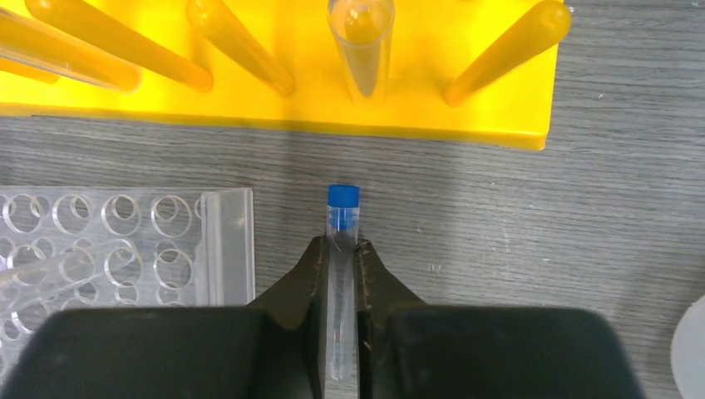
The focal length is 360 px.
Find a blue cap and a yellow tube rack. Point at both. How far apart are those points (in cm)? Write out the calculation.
Blue cap: pixel (343, 194), depth ≈ 14.0 cm
Yellow tube rack: pixel (446, 29), depth ≈ 12.9 cm
Offset across the image ≈ 7.0 cm
Depth offset = 14.0 - 12.9 = 1.1 cm
Total distance = √(offset across the image² + depth offset²) = √(7.0² + 1.1²) = 7.1 cm
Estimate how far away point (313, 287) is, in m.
0.09
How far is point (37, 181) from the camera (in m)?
0.16
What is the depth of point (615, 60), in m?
0.14
